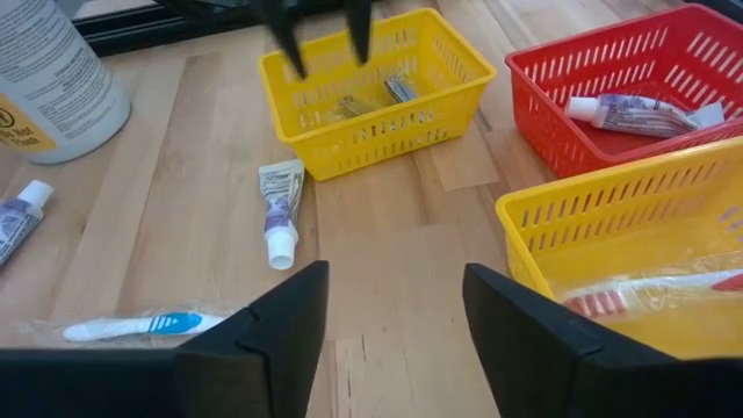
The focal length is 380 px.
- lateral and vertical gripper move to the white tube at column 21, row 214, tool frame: Left by 27.6cm / down by 4.8cm
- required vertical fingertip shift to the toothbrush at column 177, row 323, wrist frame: Down by 8.6cm
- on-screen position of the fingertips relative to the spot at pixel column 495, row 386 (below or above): Above
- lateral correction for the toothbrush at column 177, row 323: Left by 12.4cm
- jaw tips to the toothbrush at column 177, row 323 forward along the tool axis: 9.0cm
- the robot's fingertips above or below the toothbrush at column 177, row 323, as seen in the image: Above
